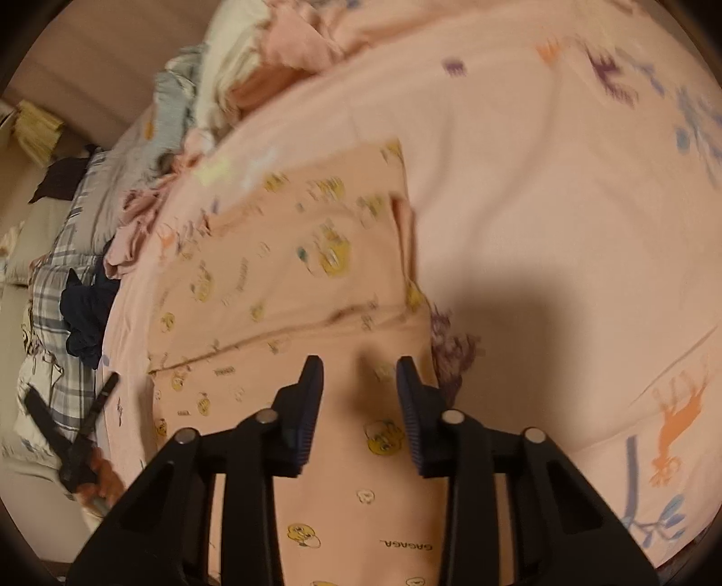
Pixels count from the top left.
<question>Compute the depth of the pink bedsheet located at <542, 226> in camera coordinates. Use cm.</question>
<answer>14.3</answer>
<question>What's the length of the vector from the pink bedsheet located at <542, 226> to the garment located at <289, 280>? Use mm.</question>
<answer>185</answer>
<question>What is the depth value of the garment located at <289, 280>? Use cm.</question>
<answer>21.1</answer>
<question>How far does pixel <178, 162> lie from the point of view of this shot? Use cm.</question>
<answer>42.1</answer>
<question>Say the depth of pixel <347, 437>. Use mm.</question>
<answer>157</answer>
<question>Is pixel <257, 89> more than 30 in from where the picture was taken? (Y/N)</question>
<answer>N</answer>
